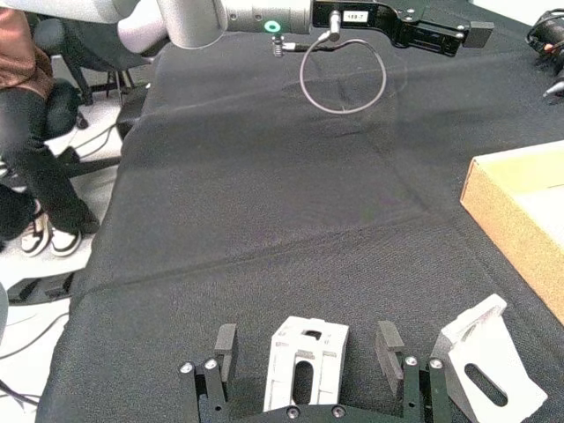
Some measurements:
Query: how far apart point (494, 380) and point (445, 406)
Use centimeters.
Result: 6.9 centimeters
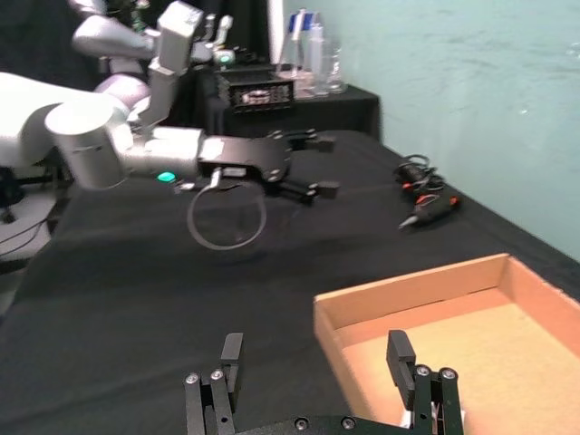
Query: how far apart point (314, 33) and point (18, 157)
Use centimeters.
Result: 109.6 centimeters
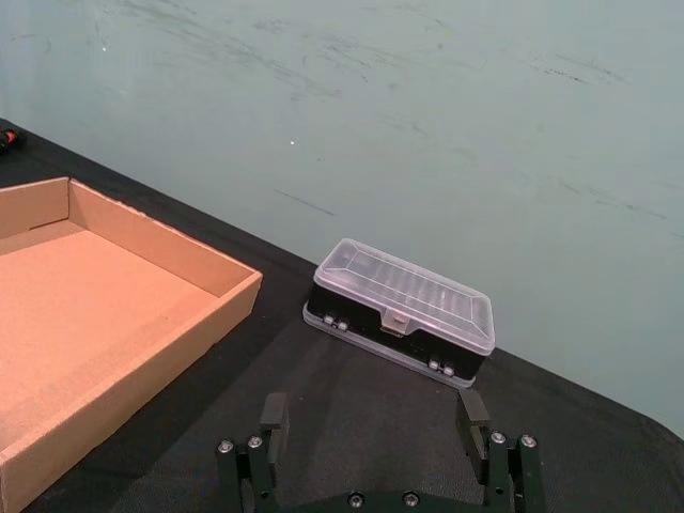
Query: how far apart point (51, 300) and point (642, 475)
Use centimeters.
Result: 47.0 centimeters
